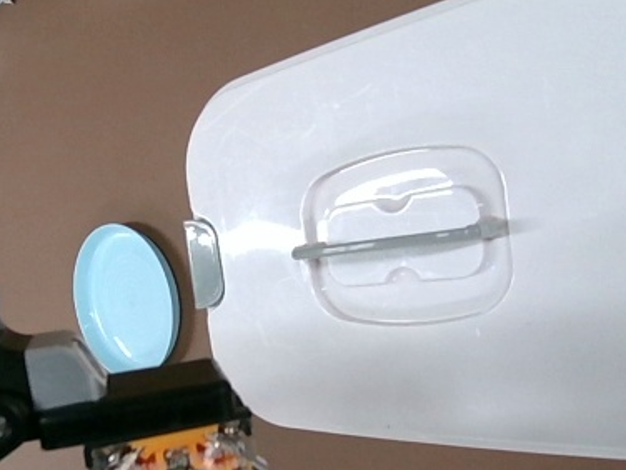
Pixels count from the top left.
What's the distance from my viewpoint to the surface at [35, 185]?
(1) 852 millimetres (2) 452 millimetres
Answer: (1) 852 millimetres
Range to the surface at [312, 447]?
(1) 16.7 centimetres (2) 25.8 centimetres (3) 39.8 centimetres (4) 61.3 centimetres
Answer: (4) 61.3 centimetres
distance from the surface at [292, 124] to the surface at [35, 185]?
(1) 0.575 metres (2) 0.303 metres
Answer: (1) 0.575 metres
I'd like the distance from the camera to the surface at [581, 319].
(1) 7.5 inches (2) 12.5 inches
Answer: (2) 12.5 inches
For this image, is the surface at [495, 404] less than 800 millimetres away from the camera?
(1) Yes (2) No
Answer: (1) Yes
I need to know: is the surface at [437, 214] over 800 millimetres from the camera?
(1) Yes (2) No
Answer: (2) No
